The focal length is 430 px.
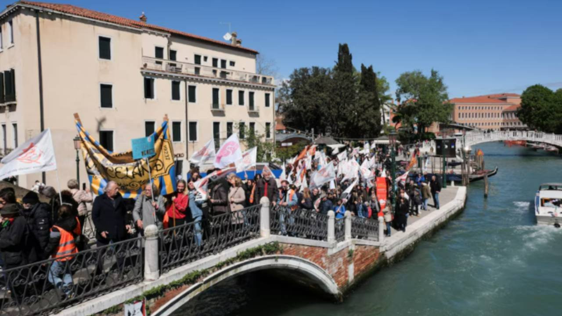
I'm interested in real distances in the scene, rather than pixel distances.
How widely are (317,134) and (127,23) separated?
26253mm

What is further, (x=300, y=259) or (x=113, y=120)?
(x=113, y=120)

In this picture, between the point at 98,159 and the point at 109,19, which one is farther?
the point at 109,19

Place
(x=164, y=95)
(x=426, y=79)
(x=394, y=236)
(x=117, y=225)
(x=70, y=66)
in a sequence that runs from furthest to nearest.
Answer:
(x=426, y=79) > (x=164, y=95) > (x=70, y=66) > (x=394, y=236) > (x=117, y=225)

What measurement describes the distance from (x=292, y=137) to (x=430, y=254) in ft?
68.9

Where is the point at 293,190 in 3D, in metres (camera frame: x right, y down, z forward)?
(0.35, 0.88, 11.70)

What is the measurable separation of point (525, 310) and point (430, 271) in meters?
3.10

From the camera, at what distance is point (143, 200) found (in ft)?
23.7

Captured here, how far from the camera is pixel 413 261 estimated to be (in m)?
14.6

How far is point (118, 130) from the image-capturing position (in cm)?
2334

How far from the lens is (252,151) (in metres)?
11.6

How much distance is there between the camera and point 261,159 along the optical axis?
88.1 ft

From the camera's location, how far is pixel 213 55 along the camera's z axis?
3077 centimetres

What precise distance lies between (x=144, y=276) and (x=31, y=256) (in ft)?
5.15

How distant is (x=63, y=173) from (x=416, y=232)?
16.6m

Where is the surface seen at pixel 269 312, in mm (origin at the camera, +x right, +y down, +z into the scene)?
(-288, 3979, 11031)

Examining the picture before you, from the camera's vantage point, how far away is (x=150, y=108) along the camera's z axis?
81.4ft

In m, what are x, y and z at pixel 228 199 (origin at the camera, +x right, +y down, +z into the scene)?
(-1.06, 0.84, 8.62)

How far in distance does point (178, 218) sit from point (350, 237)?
18.6 feet

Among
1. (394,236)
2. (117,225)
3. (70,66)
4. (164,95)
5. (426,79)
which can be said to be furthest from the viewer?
(426,79)

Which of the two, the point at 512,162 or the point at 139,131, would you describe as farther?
the point at 512,162

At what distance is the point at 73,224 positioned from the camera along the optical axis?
241 inches

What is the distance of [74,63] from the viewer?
2119cm
